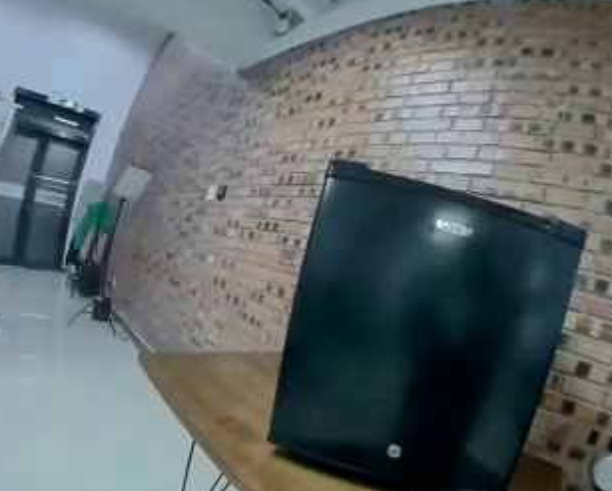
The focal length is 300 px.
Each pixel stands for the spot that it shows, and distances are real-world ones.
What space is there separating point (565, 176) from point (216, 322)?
1866mm

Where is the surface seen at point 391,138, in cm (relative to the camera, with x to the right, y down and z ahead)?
(32.8, -45.2, 123.9)

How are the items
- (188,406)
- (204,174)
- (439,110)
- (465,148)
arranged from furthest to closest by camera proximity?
(204,174), (439,110), (465,148), (188,406)

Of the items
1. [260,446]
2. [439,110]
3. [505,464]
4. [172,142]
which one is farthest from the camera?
[172,142]

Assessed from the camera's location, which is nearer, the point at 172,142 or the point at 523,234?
the point at 523,234

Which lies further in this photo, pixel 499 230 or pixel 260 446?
pixel 260 446

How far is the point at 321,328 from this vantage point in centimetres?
43.9

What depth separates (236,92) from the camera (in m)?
2.463

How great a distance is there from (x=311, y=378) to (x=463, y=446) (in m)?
0.257

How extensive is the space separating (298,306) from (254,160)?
5.352ft

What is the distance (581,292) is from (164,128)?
13.766 feet

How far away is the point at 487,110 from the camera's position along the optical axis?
3.187 feet

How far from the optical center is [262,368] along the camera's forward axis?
89.6 cm

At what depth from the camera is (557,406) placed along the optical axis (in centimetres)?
55.0

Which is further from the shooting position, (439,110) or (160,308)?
(160,308)

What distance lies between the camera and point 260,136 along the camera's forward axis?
1974mm

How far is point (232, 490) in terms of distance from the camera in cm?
115.6

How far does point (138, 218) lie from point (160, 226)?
884 millimetres

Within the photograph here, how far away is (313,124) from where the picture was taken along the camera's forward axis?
5.339 feet

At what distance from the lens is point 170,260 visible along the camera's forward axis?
255.9cm

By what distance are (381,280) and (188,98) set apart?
363.1 centimetres

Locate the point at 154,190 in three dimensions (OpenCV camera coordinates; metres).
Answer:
(-1.578, -0.608, 3.305)

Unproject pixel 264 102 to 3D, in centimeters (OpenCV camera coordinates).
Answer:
(-30.2, -93.3, 207.7)
